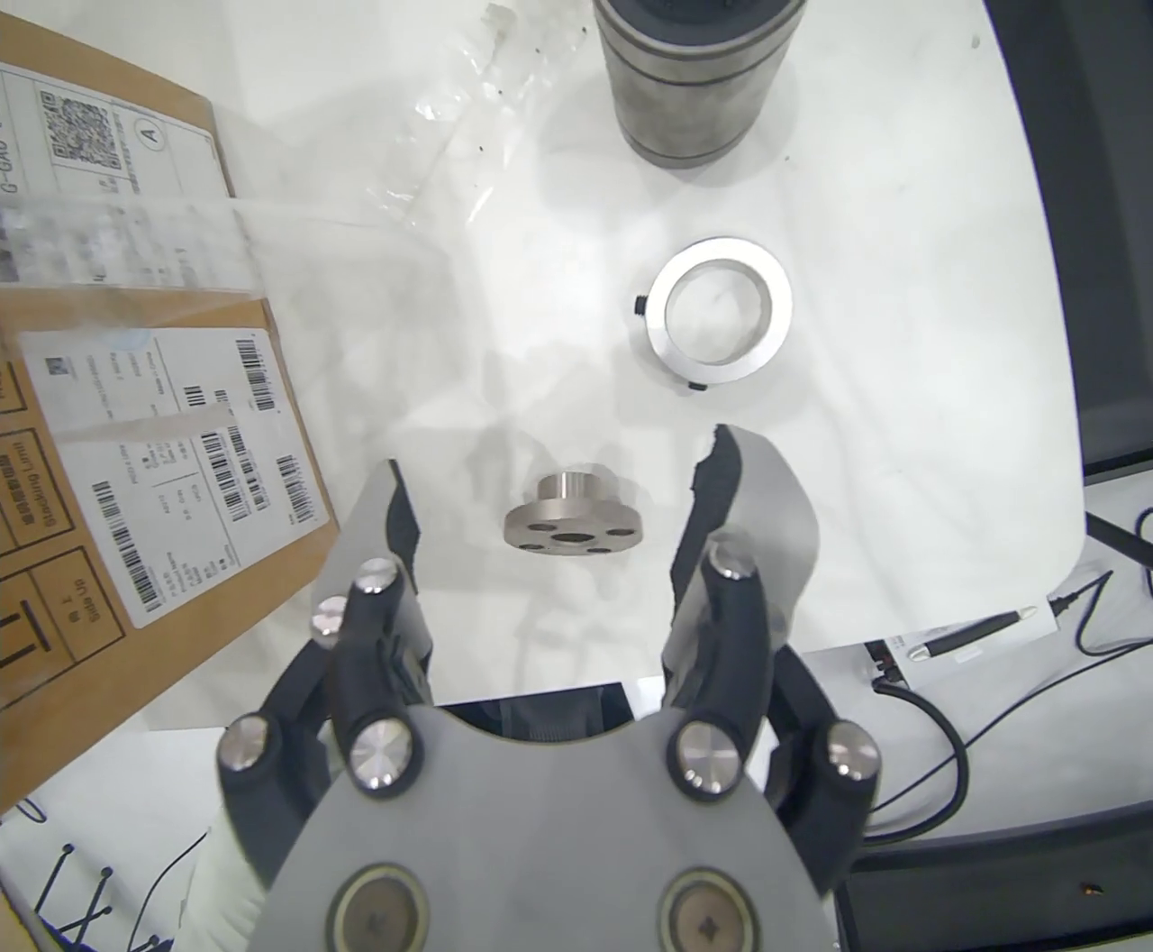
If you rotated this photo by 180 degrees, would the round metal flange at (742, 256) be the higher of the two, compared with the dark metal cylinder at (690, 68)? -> yes
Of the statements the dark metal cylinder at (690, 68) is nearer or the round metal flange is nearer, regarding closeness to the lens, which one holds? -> the dark metal cylinder is nearer
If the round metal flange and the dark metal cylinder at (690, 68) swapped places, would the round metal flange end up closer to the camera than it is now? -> yes
